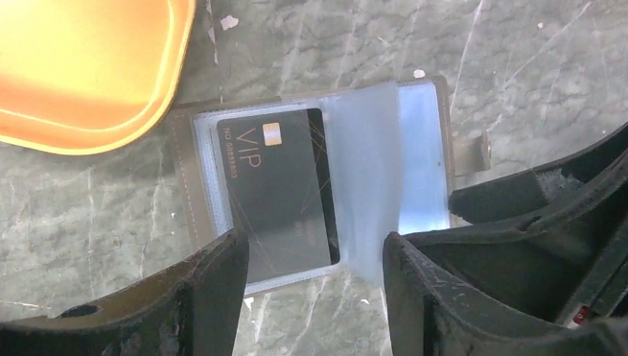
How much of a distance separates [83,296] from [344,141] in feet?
0.514

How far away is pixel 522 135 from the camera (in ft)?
0.897

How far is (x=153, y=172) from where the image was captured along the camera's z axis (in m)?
0.211

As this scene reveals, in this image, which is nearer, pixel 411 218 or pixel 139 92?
pixel 139 92

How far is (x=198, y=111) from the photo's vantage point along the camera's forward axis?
0.702 ft

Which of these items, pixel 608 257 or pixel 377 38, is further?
pixel 377 38

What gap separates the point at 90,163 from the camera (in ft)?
0.663

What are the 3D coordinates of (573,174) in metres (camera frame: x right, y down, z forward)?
(0.125, -0.002, 0.192)

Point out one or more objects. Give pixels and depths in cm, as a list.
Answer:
- orange tray [71, 53]: 19.3 cm
- tabletop [549, 41]: 27.3 cm

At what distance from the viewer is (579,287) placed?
123mm

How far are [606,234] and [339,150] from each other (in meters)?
0.145

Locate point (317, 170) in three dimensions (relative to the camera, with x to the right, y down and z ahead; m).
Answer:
(0.002, -0.004, 0.235)

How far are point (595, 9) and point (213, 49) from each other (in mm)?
263

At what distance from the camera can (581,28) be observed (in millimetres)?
279

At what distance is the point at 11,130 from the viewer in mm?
179

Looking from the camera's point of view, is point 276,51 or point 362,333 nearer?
point 276,51

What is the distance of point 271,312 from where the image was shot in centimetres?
23.6

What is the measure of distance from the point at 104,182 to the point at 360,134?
13.6 centimetres
